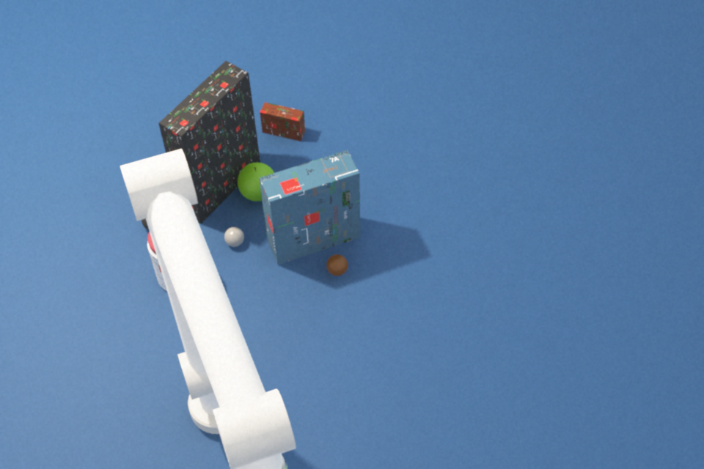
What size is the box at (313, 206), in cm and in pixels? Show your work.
Physical size ≈ 19.0 cm
Endpoints: (265, 222), (360, 192)
Apparent size = sqrt((360 - 265)^2 + (222 - 192)^2) = 100 px
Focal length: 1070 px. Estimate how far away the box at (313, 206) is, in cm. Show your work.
Distance from the camera = focal length * physical size / apparent size = 1070 * 19.0 / 100 = 203.3 cm
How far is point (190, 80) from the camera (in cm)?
243.6
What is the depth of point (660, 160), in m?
2.286
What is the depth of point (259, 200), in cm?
220.9
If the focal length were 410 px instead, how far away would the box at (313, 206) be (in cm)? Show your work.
Distance from the camera = focal length * physical size / apparent size = 410 * 19.0 / 100 = 77.9 cm
